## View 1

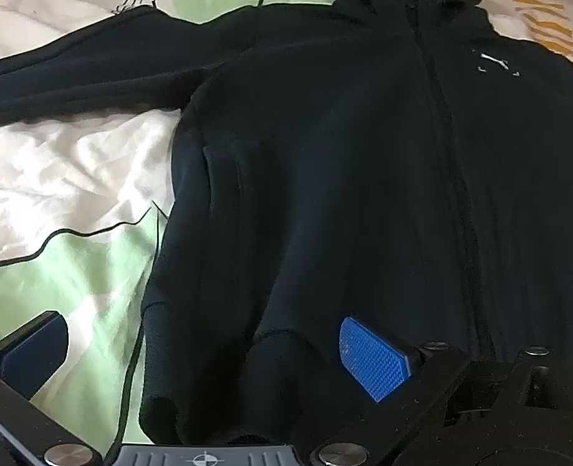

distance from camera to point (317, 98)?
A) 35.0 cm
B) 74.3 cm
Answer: A)
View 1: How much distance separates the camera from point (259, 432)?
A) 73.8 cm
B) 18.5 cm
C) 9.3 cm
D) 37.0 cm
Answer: B)
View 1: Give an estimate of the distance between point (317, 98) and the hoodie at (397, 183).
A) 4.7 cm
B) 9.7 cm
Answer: B)
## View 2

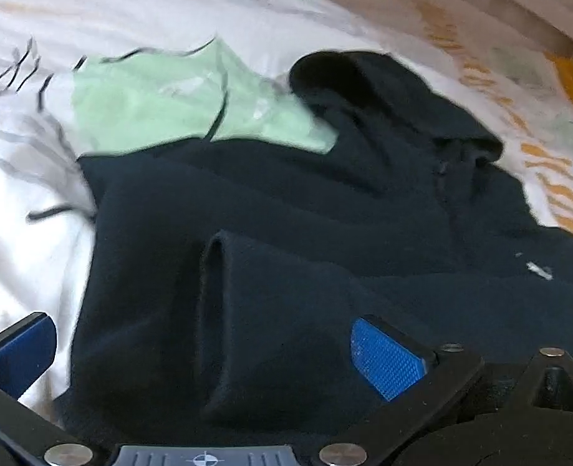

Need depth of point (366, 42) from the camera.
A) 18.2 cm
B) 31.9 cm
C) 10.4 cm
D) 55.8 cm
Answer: D)
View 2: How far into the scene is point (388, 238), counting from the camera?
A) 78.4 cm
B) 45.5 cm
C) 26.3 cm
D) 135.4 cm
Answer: C)
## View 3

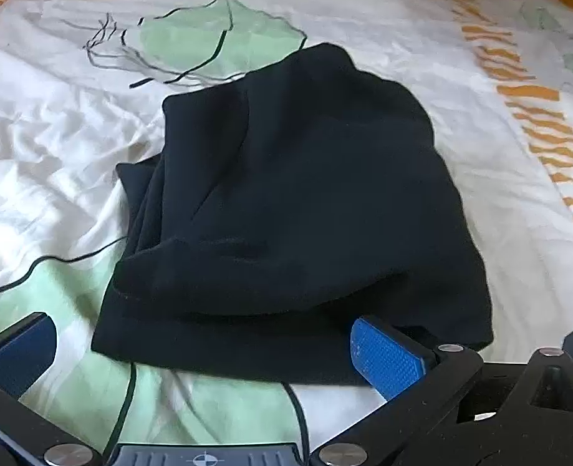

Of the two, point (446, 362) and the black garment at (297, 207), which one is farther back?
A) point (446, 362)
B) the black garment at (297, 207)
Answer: B)
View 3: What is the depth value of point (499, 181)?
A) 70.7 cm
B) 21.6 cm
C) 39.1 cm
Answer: C)
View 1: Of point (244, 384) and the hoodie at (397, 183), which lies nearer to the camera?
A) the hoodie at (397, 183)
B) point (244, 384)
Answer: B)
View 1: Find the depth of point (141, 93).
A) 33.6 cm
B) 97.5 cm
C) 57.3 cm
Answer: A)
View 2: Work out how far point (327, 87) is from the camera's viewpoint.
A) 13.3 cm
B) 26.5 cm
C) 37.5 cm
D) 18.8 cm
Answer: C)
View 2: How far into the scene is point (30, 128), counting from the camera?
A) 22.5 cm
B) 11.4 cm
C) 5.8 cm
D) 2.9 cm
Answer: A)
